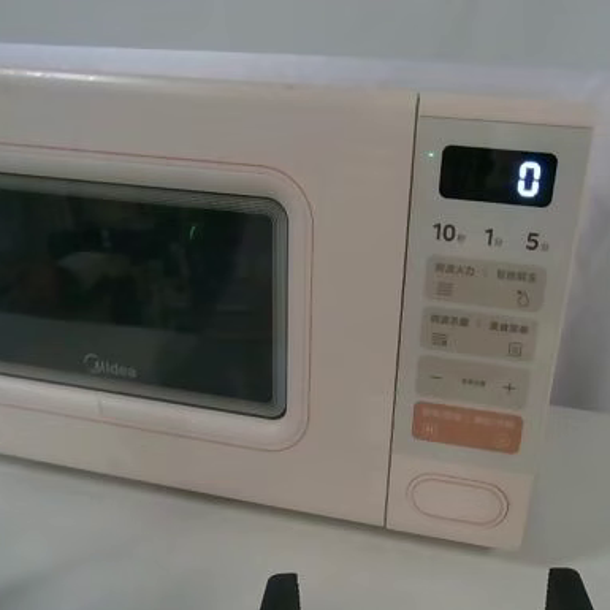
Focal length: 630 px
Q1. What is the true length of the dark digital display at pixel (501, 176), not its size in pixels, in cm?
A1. At its longest, the dark digital display at pixel (501, 176) measures roughly 5.2 cm.

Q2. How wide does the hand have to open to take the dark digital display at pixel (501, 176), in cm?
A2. For the dark digital display at pixel (501, 176), the width is 2.3 cm.

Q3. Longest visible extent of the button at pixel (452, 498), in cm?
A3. The span of the button at pixel (452, 498) along its longest direction is 5.7 cm.

